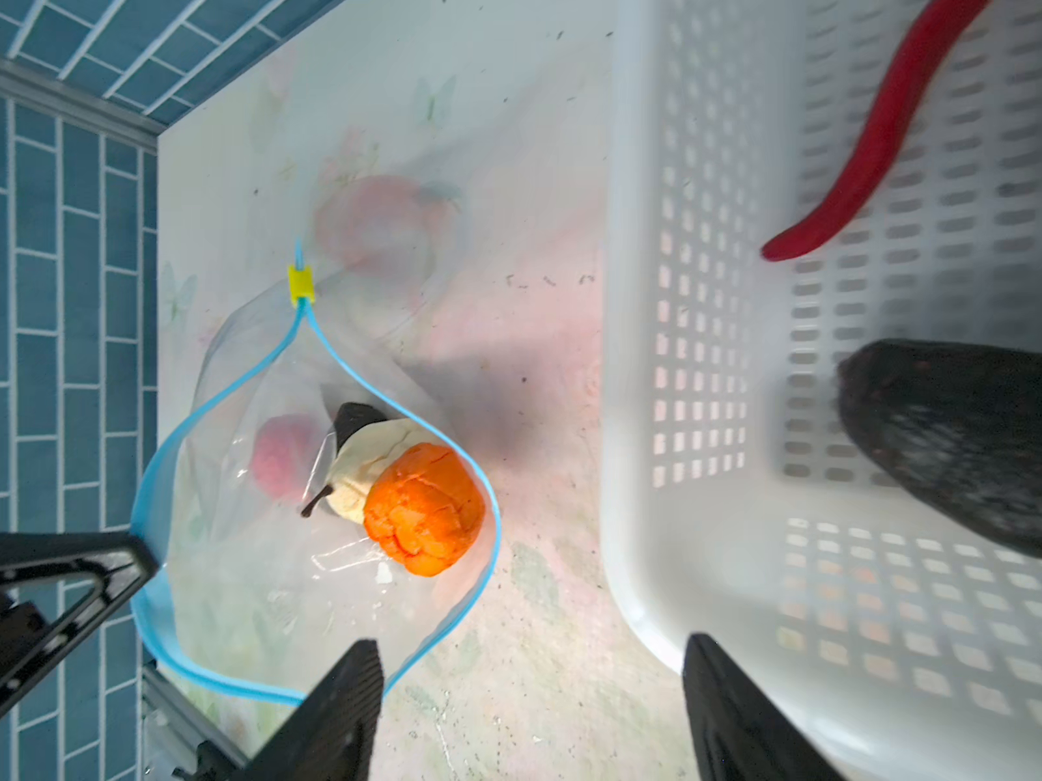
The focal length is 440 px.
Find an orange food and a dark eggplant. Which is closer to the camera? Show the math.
Orange food: at (425, 502), depth ≈ 21.2 cm
Dark eggplant: at (998, 432), depth ≈ 12.5 cm
Depths: 12.5 < 21.2
Answer: dark eggplant
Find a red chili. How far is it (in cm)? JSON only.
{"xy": [912, 66], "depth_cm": 16.3}
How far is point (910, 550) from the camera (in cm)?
16.6
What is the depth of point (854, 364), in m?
0.160
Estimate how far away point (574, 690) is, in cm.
26.8
